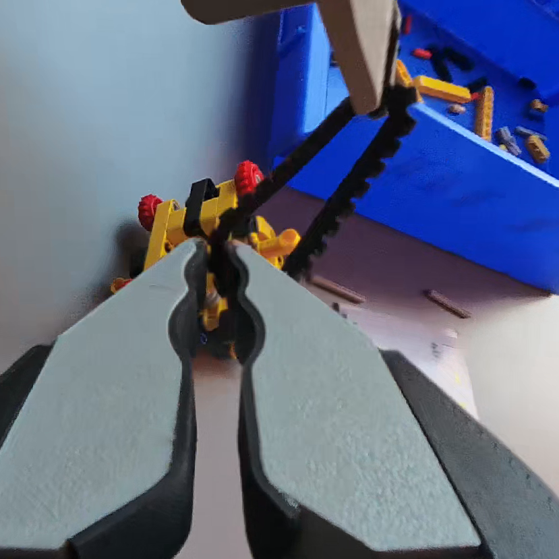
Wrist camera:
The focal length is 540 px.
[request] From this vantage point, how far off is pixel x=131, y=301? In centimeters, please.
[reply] 10.5 centimeters
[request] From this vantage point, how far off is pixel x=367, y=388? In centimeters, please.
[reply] 8.9 centimeters
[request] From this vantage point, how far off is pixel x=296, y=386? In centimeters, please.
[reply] 8.8 centimeters
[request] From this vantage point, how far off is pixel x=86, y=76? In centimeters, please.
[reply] 25.4 centimeters
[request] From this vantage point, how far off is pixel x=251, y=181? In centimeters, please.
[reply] 22.0 centimeters
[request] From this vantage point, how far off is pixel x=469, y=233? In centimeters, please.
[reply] 34.3 centimeters
